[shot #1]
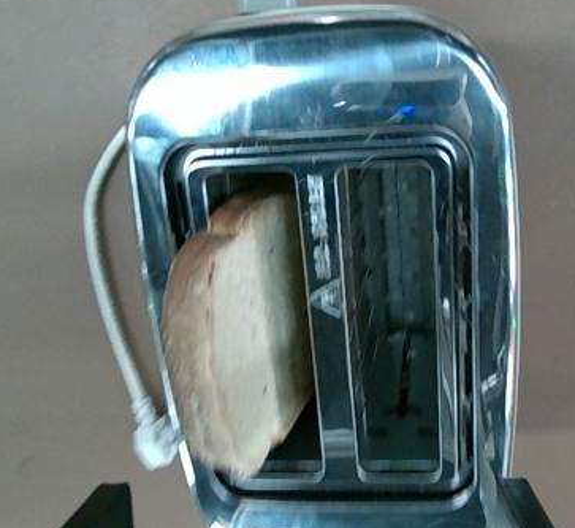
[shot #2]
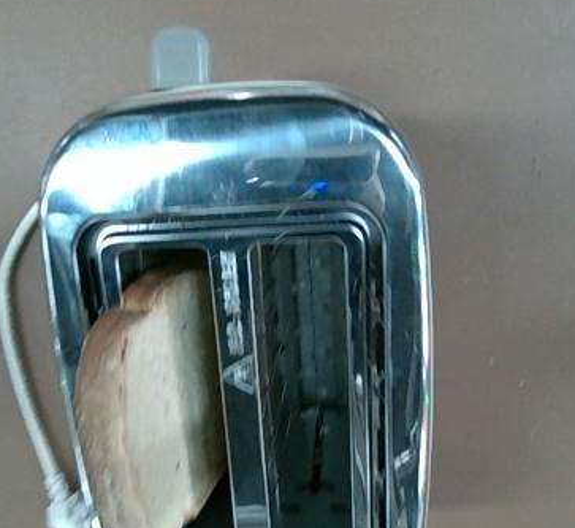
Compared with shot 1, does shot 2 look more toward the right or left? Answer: right
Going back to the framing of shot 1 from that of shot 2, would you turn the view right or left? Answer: left
